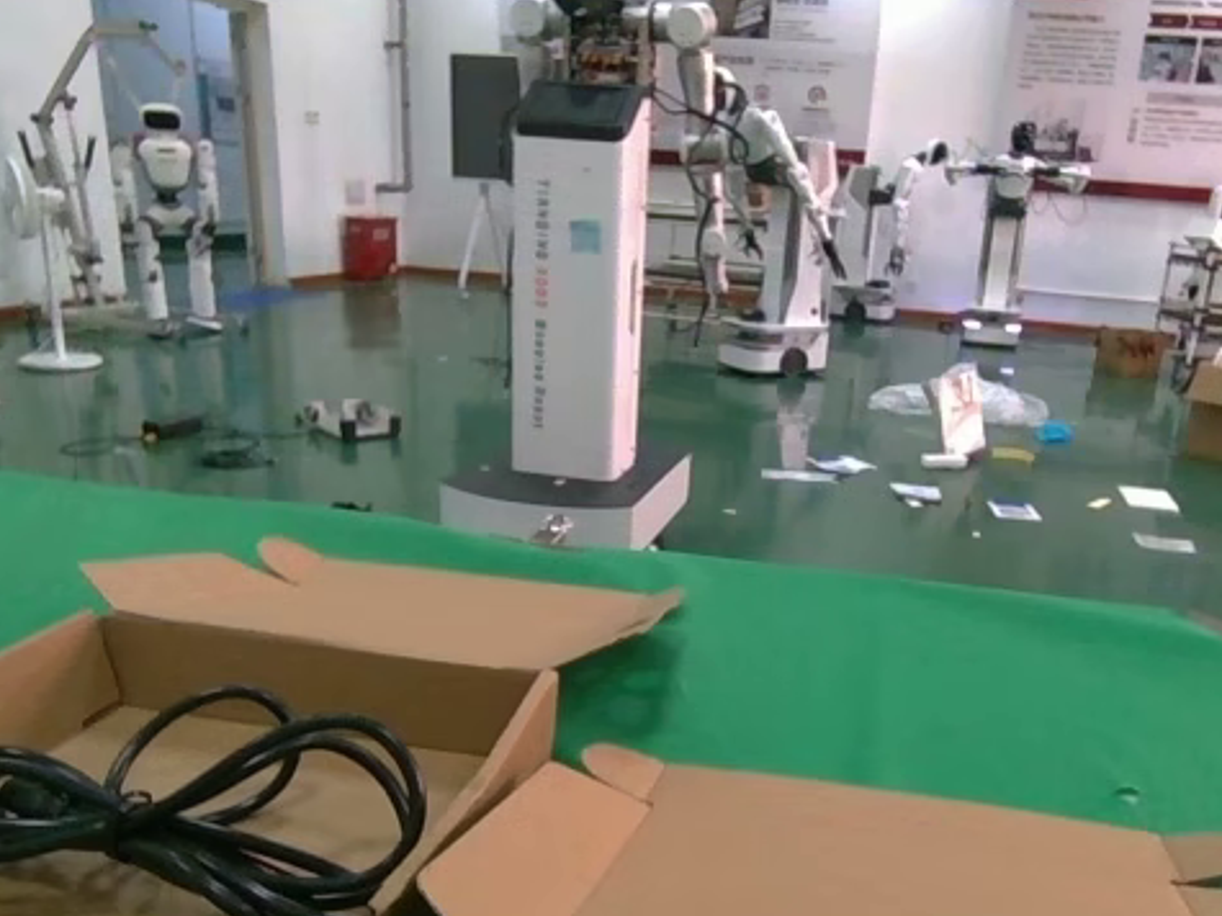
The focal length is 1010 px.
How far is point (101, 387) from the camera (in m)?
4.477
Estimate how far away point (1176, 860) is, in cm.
45.2
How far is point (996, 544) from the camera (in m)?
3.281
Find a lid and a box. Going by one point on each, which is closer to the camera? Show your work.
Lid: pixel (389, 608), depth ≈ 63.3 cm
Box: pixel (430, 652), depth ≈ 50.5 cm
Compare the depths: 50.5 < 63.3
Closer: box
